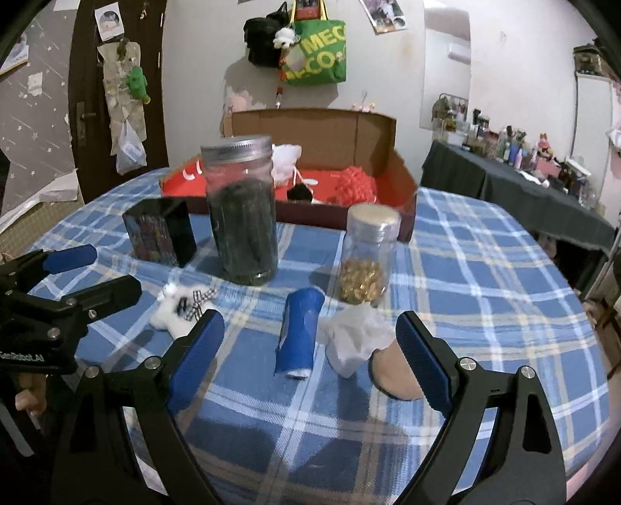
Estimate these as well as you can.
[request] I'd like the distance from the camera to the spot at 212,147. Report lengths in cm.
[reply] About 15 cm.
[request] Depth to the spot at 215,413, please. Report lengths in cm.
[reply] About 11 cm.
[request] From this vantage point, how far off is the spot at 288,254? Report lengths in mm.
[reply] About 257 mm.
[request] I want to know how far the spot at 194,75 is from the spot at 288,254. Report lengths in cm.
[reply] About 166 cm.
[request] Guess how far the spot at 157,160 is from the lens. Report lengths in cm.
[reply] About 143 cm.
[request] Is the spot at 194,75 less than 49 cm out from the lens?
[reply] No.
